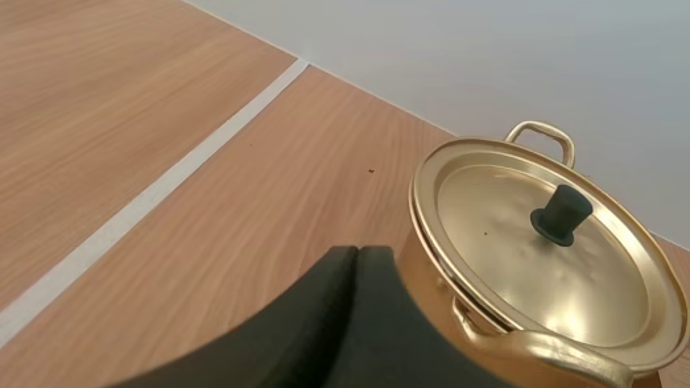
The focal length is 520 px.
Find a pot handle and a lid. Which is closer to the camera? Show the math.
Pot handle: pixel (552, 349), depth ≈ 20.0 cm
Lid: pixel (528, 239), depth ≈ 27.0 cm
Depths: 20.0 < 27.0
Closer to the camera: pot handle
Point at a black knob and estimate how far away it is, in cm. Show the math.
Location: (569, 207)
Opposite edges: (546, 236), (576, 190)
Span in the image = √((576 − 546)² + (236 − 190)²) = 55 px
Actual span ≈ 3.0 cm
Distance from the camera = focal length × actual span ÷ span in the image = 520 × 3.0 ÷ 55 = 28.4 cm
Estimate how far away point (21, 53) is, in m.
0.336
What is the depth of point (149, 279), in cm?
24.6
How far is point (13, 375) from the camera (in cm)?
19.3
